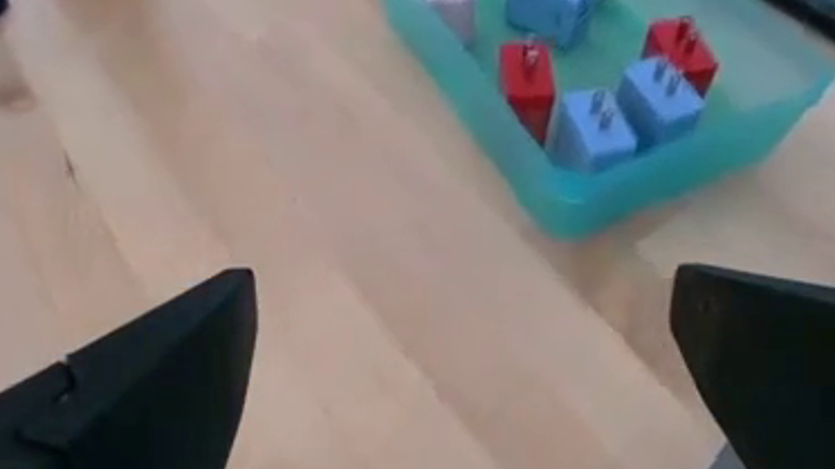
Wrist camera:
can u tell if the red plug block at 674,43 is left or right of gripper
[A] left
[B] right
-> [B] right
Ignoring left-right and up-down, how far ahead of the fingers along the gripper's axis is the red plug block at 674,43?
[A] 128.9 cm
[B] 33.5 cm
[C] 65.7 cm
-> [B] 33.5 cm
